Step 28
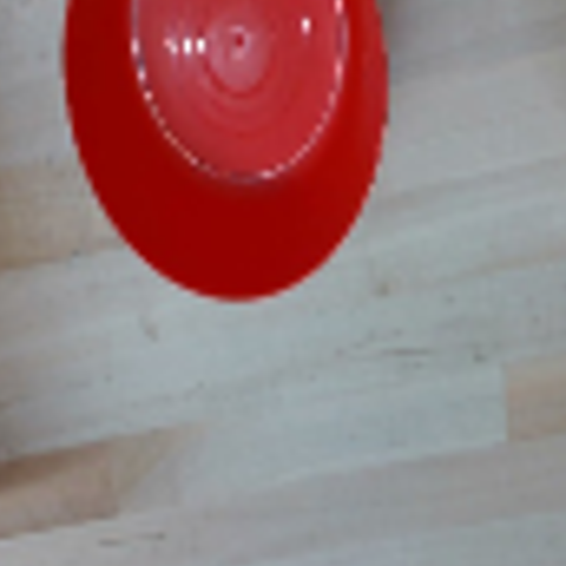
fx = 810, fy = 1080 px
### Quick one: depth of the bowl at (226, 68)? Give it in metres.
0.36 m

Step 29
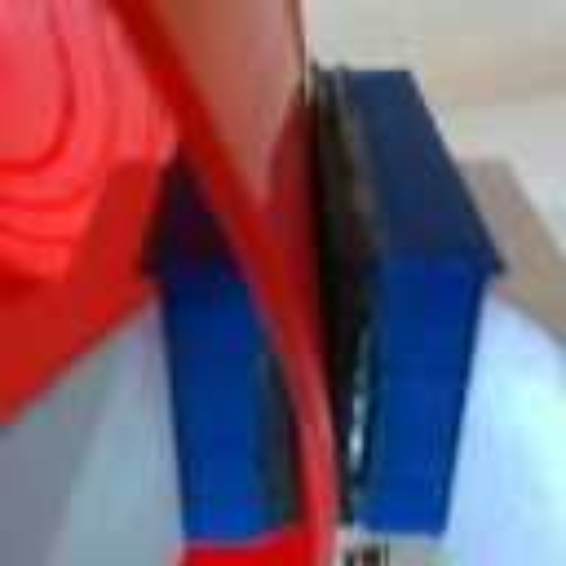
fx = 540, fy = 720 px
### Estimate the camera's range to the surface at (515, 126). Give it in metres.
0.34 m

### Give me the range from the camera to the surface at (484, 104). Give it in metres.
0.33 m

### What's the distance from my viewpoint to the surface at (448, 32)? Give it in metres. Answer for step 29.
0.30 m

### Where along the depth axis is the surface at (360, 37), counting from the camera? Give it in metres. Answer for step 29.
0.30 m

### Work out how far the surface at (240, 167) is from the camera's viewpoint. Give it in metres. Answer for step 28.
0.37 m

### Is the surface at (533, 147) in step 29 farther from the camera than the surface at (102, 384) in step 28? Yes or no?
no

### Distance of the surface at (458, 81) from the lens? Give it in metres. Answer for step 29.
0.32 m

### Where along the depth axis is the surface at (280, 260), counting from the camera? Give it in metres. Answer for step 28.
0.35 m

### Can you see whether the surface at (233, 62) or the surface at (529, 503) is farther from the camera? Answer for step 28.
the surface at (529, 503)

